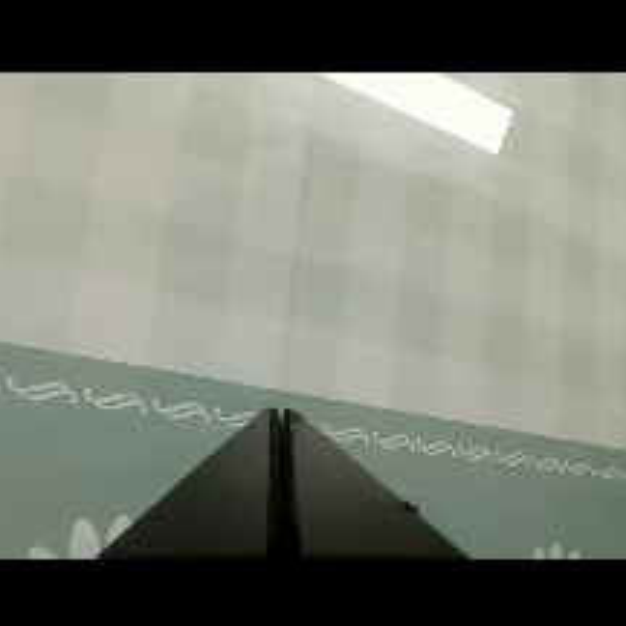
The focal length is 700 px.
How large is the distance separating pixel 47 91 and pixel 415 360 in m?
0.256

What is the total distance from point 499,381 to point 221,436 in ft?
0.680

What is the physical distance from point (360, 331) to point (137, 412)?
0.470 ft

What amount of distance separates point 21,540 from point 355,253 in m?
0.237

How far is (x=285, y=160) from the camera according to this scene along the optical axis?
1.314 ft

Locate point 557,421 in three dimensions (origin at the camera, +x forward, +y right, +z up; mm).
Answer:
(497, 173, -77)

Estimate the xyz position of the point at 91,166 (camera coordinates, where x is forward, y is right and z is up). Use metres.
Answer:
(0.339, -0.108, 0.072)

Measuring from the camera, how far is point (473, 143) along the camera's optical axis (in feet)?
1.595

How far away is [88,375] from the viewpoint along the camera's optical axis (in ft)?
1.066

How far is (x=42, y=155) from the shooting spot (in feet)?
1.070

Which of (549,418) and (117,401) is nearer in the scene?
(117,401)

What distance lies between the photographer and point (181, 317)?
35.4 cm

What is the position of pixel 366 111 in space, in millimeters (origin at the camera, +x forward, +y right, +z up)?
(437, 33, 126)

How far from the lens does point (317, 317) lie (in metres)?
0.399

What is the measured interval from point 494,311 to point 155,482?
0.847 ft

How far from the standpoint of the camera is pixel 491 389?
46.6cm

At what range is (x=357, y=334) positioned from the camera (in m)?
0.413

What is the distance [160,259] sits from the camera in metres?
0.352

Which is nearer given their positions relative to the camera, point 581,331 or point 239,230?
point 239,230

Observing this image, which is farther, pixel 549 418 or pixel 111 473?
pixel 549 418

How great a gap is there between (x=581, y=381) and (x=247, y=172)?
0.972 ft
